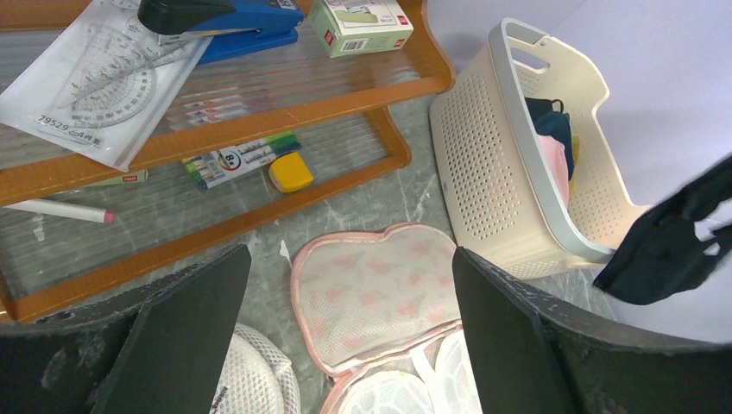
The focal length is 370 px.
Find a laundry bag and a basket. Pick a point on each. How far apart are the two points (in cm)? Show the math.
Laundry bag: at (375, 301), depth ~ 45.7 cm
Basket: at (514, 224), depth ~ 48.2 cm
Gap in the image plane ~ 20.4 cm
Depth gap = 48.2 - 45.7 = 2.5 cm
Straight-line distance = sqrt(gap in the image plane**2 + depth gap**2) = sqrt(20.4**2 + 2.5**2) = 20.6 cm
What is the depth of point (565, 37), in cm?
76.1
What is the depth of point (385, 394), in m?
0.425
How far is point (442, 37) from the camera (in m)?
0.668
